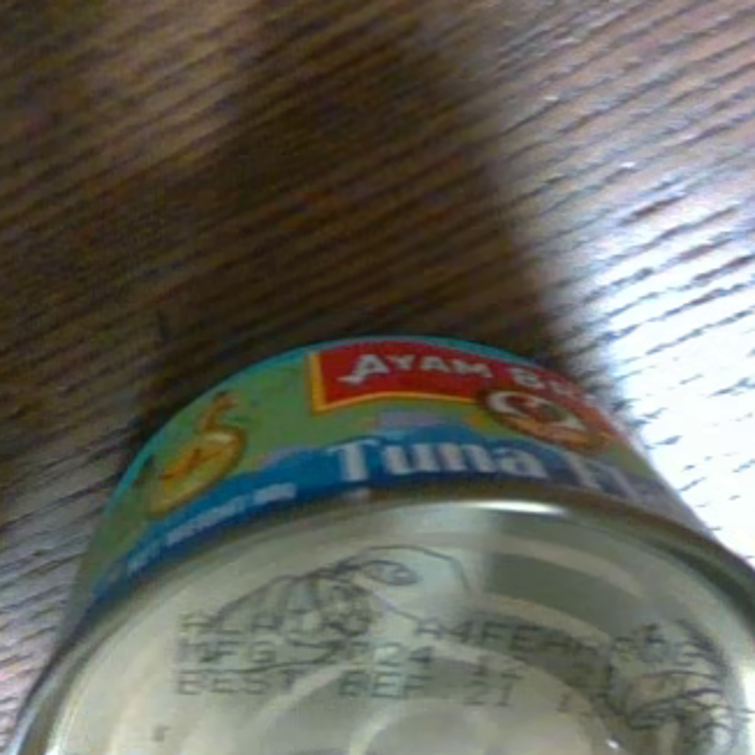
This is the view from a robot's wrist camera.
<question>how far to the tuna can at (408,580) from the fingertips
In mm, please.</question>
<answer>It measures 42 mm.</answer>
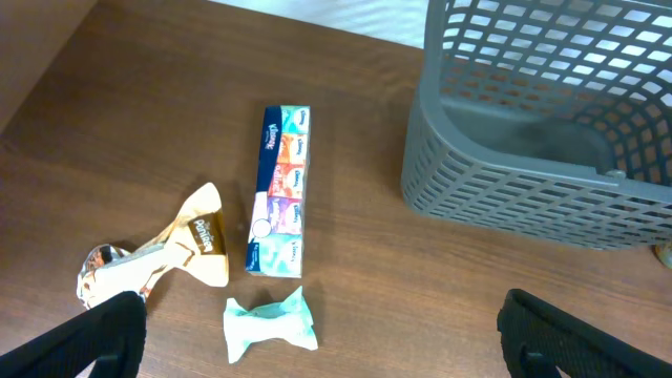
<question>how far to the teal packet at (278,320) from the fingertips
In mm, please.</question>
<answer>It measures 370 mm.</answer>
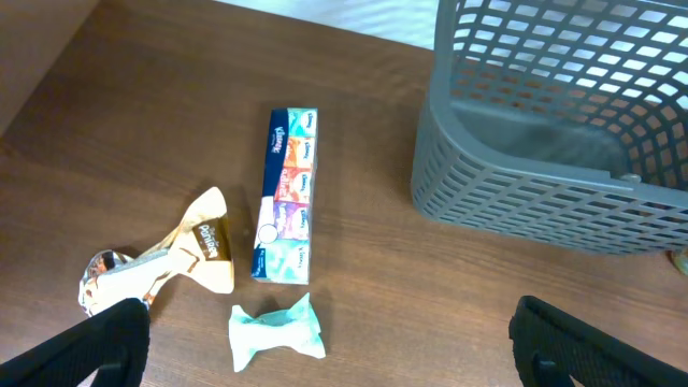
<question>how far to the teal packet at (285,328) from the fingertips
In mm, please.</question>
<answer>It measures 370 mm.</answer>
